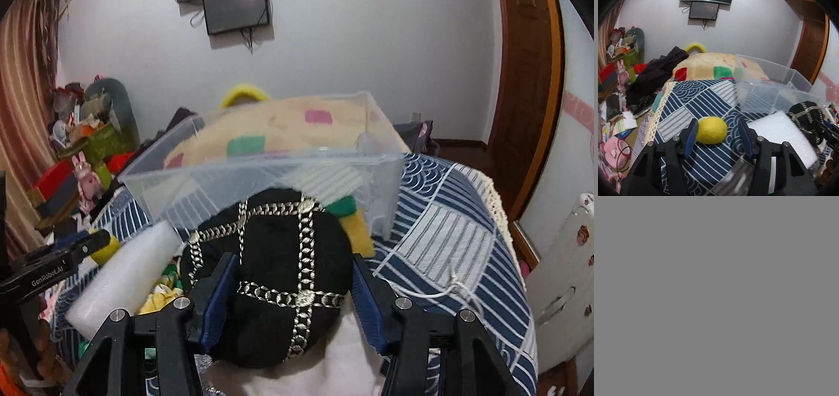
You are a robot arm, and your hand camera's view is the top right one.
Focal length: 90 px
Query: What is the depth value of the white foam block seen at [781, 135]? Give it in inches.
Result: It's about 3.8 inches away.
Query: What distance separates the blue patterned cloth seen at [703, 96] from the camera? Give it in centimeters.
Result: About 19.7 centimeters.
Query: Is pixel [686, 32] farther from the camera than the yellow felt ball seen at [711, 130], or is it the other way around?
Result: Pixel [686, 32] is the farther one.
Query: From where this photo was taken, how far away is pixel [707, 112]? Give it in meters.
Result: 0.172 meters or so.
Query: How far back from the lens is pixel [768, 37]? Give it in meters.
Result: Close to 1.237 meters.
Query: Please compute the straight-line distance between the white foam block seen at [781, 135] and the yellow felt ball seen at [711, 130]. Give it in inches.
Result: Somewhere around 3.8 inches.
